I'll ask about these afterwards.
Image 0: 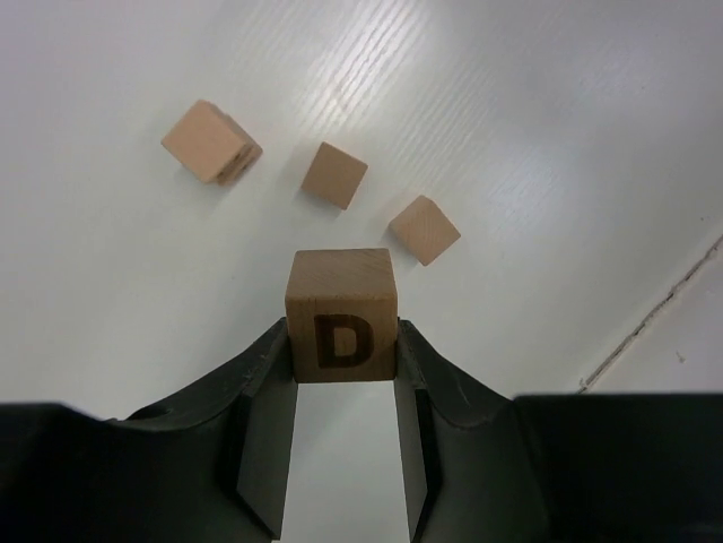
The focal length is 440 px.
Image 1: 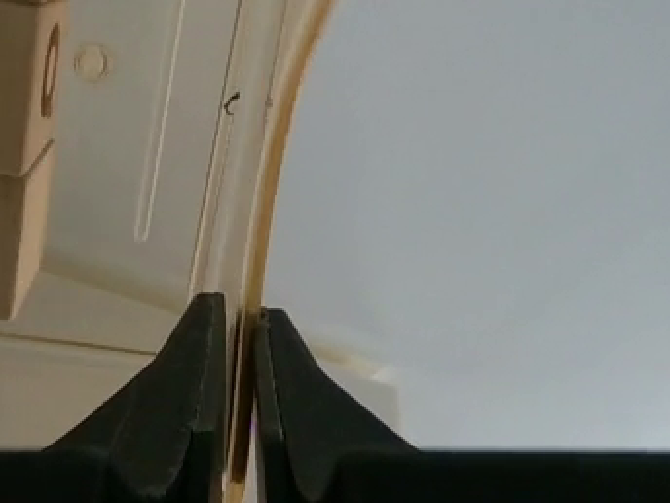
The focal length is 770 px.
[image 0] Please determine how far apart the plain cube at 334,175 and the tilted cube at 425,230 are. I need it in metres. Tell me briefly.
Somewhere around 0.063 m.

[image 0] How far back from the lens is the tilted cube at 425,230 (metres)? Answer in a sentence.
I'd estimate 0.268 m.

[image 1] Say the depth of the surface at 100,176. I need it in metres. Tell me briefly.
Looks like 0.187 m.

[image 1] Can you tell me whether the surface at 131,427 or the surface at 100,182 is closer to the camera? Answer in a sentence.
It looks like the surface at 131,427 is nearer.

